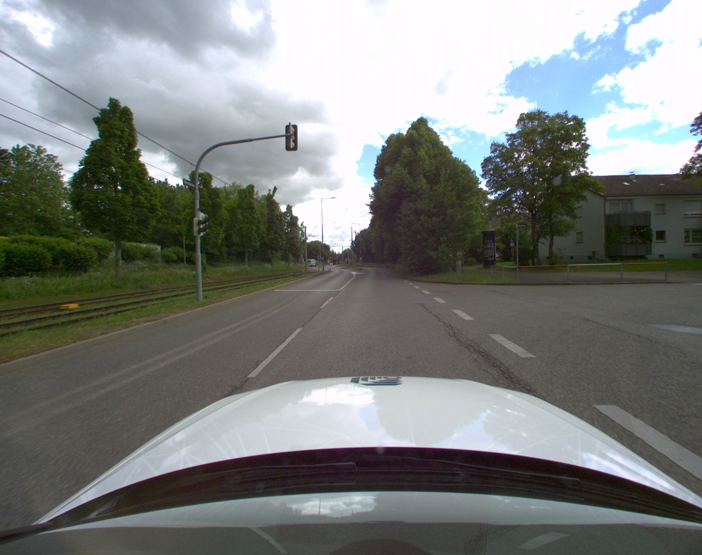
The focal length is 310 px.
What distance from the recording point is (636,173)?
3001 centimetres

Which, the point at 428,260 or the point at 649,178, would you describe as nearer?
the point at 428,260

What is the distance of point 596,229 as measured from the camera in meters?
28.3

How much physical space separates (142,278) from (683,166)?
41.4m

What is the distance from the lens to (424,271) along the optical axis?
85.0 ft

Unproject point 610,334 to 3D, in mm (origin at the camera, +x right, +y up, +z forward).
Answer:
(5066, -1090, 5787)

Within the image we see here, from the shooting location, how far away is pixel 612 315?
7601 millimetres

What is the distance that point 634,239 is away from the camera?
25.6 m

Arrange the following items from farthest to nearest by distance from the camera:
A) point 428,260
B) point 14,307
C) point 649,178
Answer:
point 649,178
point 428,260
point 14,307

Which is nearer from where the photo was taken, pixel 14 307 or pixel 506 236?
pixel 14 307

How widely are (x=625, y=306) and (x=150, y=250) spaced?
3600 cm

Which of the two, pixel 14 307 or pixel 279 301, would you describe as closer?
pixel 279 301

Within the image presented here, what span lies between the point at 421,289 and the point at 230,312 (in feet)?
31.1

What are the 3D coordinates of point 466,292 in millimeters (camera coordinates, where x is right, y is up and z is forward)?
(5225, -660, 13748)

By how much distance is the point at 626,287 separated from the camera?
43.6 ft

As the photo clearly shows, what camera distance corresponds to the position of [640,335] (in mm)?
5600

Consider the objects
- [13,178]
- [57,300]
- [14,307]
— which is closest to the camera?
[14,307]

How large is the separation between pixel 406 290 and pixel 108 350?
1200cm

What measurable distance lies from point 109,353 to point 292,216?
55424 millimetres

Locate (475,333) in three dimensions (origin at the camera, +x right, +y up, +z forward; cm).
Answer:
(258, -113, 632)

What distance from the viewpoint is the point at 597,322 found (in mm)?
6799

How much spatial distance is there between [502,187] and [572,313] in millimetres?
18620

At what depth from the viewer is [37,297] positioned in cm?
1507
